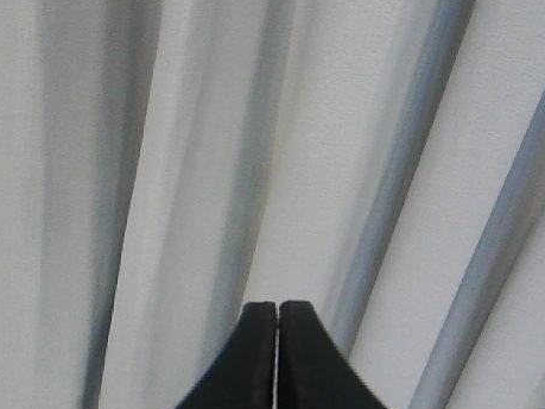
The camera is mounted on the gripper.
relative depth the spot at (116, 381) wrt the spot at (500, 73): 145mm
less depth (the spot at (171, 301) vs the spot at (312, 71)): The spot at (312, 71)
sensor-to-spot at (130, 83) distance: 461mm
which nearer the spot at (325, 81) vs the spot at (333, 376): The spot at (333, 376)
